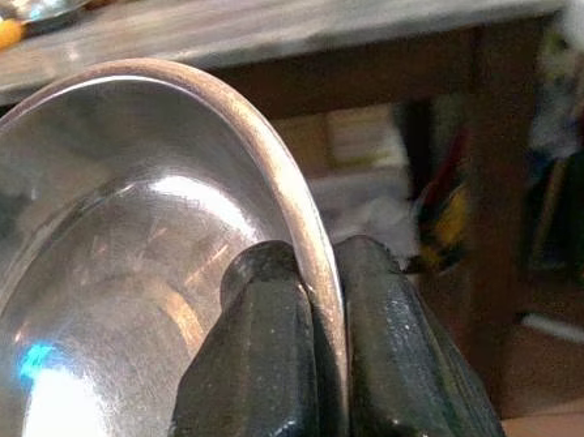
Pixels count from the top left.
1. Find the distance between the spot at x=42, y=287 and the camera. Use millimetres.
172 millimetres from the camera.
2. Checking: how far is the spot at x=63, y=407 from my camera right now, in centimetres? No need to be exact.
Close to 15 centimetres.
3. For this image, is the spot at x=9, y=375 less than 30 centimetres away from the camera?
yes
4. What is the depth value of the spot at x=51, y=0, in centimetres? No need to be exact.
The depth is 78 centimetres.
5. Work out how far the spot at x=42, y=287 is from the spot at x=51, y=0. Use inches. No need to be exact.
It's about 29 inches.
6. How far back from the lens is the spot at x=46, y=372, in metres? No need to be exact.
That's 0.16 metres.
